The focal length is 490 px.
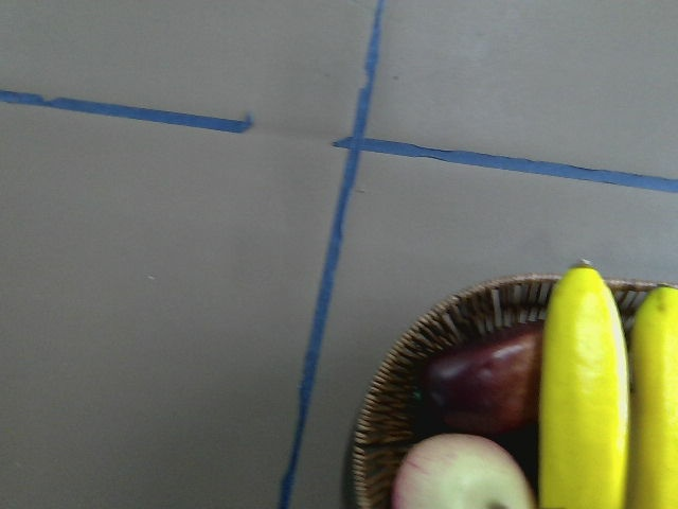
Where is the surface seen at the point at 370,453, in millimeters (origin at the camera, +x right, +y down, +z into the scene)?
(19, 128, 314)

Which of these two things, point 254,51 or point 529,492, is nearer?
point 529,492

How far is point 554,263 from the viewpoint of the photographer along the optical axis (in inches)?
14.11

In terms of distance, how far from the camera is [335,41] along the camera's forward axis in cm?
39.9

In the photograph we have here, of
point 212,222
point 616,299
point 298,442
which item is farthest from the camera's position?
point 212,222

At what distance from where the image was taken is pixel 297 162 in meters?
0.387

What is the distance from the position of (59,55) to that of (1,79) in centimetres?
5.6

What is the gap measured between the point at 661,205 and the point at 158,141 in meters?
0.391

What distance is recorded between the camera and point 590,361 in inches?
9.94

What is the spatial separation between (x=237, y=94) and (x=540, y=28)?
0.247 meters

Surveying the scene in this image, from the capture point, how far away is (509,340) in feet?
0.981

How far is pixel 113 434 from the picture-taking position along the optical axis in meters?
0.371

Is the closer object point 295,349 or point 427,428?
point 427,428

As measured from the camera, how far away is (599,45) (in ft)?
1.241

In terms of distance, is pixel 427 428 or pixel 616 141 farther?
pixel 616 141

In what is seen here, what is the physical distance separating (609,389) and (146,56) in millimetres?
415

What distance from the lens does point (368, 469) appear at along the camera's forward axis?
0.311m

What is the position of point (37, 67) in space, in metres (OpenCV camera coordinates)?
(-0.262, -0.160, 0.422)

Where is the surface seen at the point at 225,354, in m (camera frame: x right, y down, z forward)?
(-0.087, 0.077, 0.372)

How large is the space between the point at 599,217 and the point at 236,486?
330 millimetres

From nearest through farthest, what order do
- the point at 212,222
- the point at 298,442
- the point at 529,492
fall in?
the point at 529,492
the point at 298,442
the point at 212,222

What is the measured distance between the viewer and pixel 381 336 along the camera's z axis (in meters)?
0.362

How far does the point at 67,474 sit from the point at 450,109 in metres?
0.405
